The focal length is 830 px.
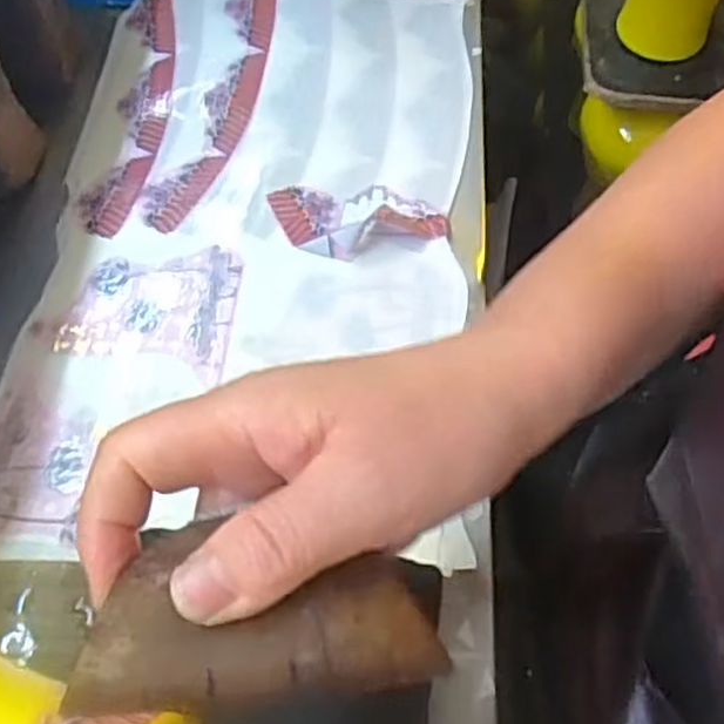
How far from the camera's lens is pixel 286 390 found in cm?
23.2

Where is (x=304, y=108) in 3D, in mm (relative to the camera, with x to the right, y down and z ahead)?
(-36, -160, 509)

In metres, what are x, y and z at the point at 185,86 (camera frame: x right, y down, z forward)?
(-0.115, -0.181, 0.530)

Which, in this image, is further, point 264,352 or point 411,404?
point 264,352

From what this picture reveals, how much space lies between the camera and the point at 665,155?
32.5 centimetres

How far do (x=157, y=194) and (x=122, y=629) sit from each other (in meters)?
0.328

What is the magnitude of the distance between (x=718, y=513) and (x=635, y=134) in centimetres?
50.8

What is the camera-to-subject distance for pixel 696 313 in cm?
29.7

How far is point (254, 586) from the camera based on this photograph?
0.216 m

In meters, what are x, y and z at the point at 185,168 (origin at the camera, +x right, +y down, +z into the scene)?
(-0.107, -0.119, 0.498)

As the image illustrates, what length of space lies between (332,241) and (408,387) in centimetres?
23.7

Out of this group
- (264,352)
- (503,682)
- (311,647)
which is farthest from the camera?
(264,352)

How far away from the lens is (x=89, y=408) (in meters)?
0.424

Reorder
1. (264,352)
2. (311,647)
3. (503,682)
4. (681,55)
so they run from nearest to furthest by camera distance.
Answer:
(311,647) < (503,682) < (264,352) < (681,55)

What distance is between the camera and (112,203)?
1.602ft

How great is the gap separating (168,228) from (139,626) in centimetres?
30.4

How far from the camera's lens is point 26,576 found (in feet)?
1.247

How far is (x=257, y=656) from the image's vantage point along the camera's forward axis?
21.4 centimetres

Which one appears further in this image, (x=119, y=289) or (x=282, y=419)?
(x=119, y=289)

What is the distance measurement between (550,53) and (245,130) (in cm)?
67.8

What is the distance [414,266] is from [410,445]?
245mm

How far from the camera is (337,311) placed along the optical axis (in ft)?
1.450

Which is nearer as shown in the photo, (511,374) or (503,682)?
(511,374)
